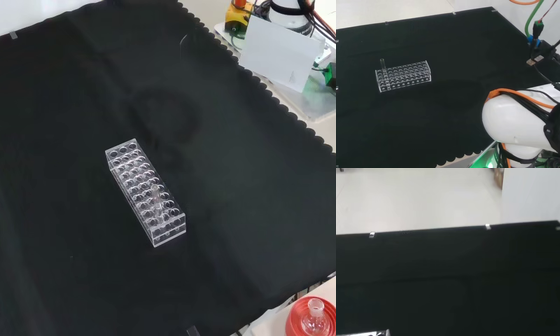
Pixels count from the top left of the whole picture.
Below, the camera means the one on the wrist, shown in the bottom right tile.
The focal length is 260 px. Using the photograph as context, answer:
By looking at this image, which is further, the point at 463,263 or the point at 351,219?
the point at 351,219

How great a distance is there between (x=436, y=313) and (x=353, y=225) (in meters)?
1.915

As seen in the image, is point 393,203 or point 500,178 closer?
point 393,203

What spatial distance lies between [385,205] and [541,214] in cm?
186.2

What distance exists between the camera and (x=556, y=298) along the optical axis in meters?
0.781

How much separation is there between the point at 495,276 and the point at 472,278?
0.079 meters

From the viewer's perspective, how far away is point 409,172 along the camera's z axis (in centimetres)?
370.8

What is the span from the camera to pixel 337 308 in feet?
2.495

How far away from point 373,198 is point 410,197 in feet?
1.292

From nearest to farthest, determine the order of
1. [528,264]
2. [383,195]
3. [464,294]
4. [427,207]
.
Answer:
[464,294] < [528,264] < [427,207] < [383,195]

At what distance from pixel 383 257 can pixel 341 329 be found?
0.328 meters

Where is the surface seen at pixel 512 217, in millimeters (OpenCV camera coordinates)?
(419, -228, 1699)

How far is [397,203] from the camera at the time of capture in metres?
2.816

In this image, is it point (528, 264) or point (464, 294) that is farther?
point (528, 264)

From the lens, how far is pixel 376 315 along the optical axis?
73.5 centimetres

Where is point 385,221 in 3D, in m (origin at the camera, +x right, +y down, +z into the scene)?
(-0.587, -0.293, 2.483)

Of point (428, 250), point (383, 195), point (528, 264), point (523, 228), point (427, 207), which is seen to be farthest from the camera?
point (383, 195)

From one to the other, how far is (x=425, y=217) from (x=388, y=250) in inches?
61.82

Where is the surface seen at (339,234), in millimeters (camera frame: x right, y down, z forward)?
(-451, -71, 1113)

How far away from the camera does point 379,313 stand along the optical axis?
741 millimetres

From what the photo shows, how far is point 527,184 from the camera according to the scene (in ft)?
4.648

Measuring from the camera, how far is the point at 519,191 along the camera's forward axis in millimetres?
1533

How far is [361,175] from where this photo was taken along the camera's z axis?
3.554 m
